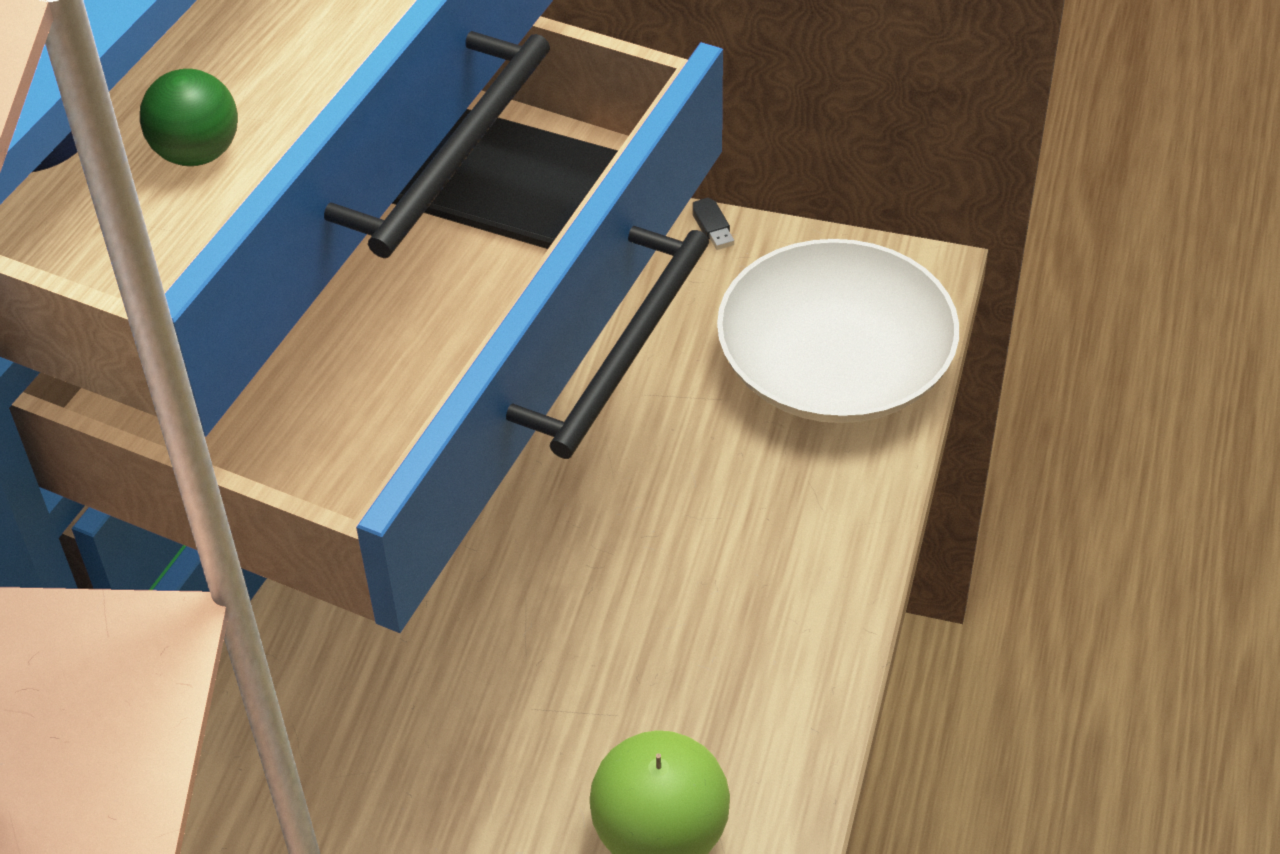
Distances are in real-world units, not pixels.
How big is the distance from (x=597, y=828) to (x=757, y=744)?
0.109 metres

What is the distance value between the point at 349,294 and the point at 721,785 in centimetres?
29.6

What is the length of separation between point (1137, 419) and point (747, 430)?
1136mm

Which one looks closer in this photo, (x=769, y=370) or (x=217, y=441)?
(x=217, y=441)

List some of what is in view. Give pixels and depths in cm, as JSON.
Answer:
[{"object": "USB stick", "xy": [712, 222], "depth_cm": 132.3}]

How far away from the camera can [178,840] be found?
2.401ft

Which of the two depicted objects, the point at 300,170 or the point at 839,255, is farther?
the point at 839,255

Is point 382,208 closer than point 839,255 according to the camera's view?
Yes

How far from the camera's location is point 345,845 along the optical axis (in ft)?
3.458

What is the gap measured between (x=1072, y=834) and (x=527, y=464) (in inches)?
36.62

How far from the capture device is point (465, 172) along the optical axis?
1063 mm

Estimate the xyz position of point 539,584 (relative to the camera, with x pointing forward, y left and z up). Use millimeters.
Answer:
(1155, 55, -86)

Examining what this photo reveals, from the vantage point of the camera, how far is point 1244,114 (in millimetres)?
2566

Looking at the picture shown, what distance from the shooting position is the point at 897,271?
1.266m

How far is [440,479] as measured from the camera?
2.885 feet

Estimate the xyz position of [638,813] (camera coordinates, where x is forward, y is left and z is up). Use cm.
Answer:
(99.9, 0.1, -18.2)

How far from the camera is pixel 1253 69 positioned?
2619mm

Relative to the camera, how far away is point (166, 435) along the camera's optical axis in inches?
28.36
